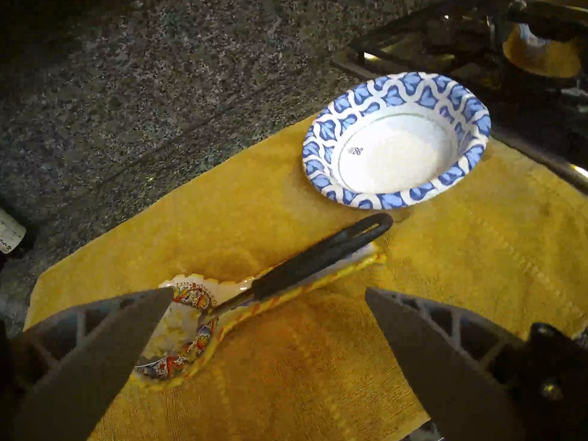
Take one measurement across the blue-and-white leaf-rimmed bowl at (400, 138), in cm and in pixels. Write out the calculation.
Actual span: about 17.9 cm
Edge pixels: (303, 168), (488, 113)
Apparent span = sqrt((488 - 303)^2 + (168 - 113)^2) = 193 px
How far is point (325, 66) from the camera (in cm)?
56.9
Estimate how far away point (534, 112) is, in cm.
26.3
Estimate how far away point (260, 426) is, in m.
0.19
